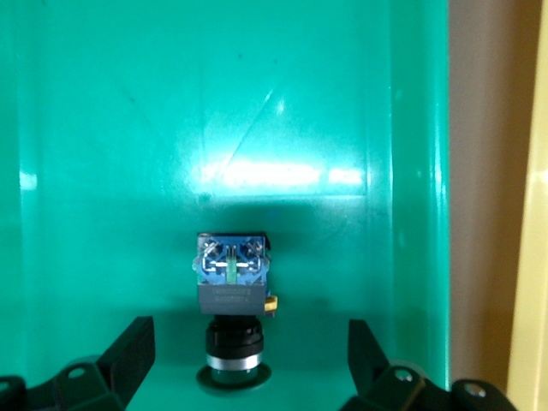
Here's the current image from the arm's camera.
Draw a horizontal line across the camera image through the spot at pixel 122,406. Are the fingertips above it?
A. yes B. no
A
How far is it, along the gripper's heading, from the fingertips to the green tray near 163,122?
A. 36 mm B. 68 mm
A
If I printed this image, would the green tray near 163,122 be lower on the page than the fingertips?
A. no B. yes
A
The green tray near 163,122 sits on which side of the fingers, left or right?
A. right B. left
B
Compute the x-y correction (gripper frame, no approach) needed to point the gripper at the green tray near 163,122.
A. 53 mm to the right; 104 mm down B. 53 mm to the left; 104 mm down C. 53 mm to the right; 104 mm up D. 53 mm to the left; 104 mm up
D
